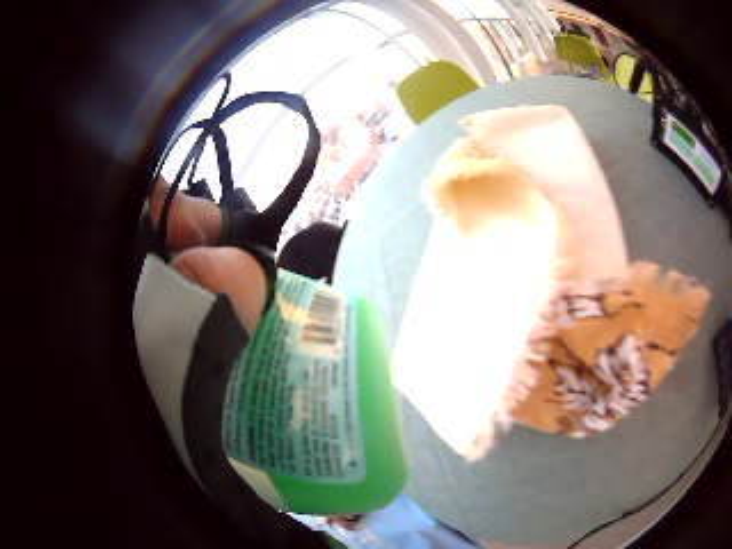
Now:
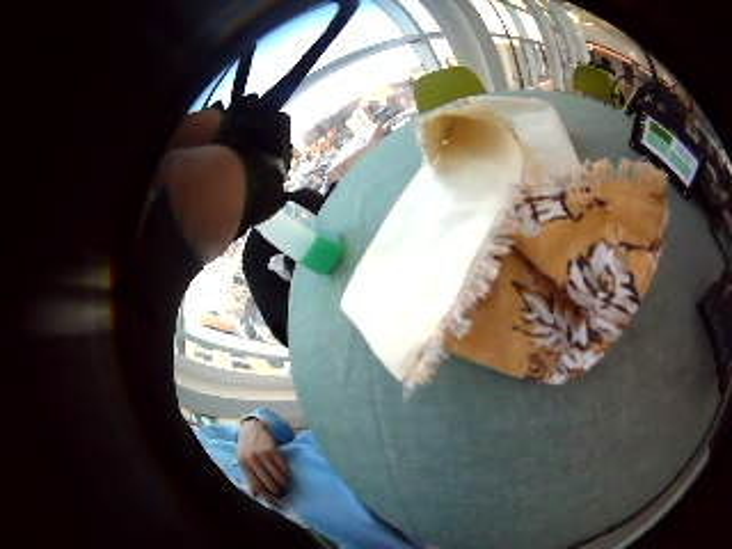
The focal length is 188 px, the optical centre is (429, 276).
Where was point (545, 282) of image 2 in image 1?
[576, 360]
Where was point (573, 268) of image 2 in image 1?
[601, 356]
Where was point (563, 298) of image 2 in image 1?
[591, 376]
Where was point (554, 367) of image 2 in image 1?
[578, 424]
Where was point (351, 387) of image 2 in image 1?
[412, 435]
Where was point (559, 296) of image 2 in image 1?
[587, 374]
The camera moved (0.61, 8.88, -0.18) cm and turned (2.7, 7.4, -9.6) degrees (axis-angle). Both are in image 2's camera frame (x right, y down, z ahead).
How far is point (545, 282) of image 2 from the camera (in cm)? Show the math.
Same point in image 1: (576, 360)
Lens distortion: too large to triangulate
Depth by eye ~ 11.9 cm
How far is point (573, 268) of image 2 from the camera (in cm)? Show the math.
Same point in image 1: (601, 356)
Lens distortion: too large to triangulate
Depth by eye ~ 10.0 cm
